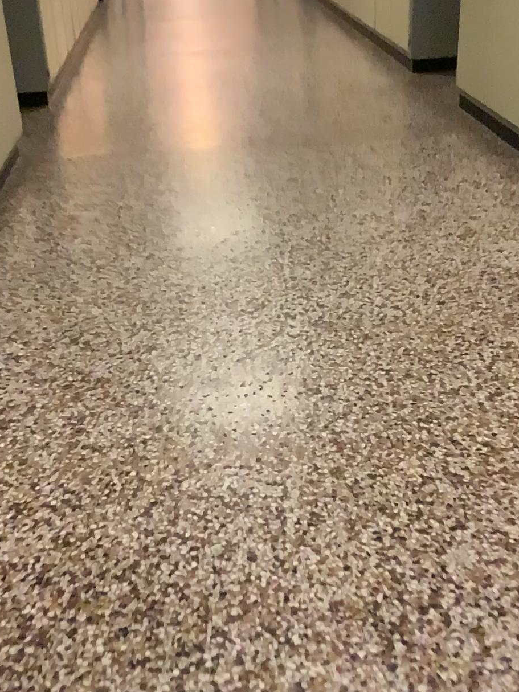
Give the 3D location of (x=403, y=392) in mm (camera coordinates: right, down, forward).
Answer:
(414, 132, 2632)

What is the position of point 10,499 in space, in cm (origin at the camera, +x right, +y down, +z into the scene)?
(-61, 38, 226)

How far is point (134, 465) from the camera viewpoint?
2.37 meters

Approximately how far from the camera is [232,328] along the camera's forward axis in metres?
3.04

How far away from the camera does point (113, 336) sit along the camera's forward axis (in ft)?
9.89

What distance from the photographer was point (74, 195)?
14.4 ft

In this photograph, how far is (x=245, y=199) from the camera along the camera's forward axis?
13.9ft

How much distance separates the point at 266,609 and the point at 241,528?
0.27 meters

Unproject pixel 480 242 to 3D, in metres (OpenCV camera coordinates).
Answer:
(0.88, -0.41, 3.62)

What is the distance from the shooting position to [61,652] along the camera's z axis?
180 centimetres

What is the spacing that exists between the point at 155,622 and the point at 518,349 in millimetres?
1489

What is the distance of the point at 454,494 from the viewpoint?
221 cm

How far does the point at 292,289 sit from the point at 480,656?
1.76 metres

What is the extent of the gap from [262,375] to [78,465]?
65 cm

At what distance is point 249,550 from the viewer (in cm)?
206

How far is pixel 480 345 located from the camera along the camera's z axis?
2853mm
